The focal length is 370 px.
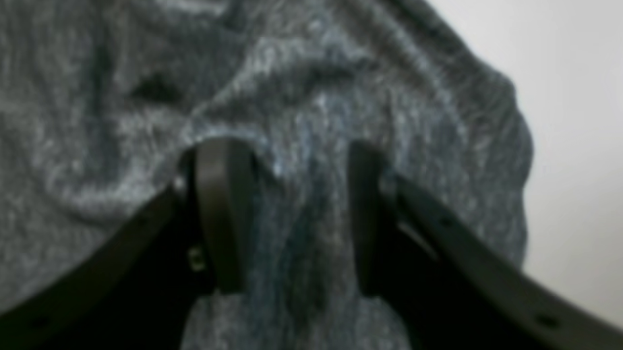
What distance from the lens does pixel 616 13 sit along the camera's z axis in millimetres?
140

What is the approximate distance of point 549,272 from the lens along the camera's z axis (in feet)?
0.416

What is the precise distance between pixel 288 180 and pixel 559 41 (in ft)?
0.364

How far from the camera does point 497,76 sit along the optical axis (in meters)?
0.124

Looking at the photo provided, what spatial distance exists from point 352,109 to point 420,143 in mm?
24

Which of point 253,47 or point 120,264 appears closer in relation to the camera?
point 120,264

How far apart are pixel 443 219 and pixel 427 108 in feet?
0.165

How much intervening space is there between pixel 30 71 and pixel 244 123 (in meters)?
0.072

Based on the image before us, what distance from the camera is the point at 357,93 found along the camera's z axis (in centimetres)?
11.9

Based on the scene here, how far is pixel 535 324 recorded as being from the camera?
52 millimetres

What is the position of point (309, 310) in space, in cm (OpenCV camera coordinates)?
(-0.1, 4.2, 11.2)

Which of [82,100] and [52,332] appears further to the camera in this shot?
[82,100]

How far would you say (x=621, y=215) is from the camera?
5.12 inches

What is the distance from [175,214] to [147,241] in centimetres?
1.1

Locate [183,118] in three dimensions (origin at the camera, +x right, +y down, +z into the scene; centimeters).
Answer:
(-4.0, -1.8, 11.6)

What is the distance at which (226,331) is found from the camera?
108 mm

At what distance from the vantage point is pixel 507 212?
0.121 meters

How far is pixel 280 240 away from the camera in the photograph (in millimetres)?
111

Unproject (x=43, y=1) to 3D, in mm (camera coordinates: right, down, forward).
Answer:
(-87, -57, 119)

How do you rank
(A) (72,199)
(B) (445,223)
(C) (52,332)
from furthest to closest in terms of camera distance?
(A) (72,199) → (B) (445,223) → (C) (52,332)

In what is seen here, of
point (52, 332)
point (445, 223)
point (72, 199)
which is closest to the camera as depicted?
point (52, 332)

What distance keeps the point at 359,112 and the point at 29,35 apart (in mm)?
110
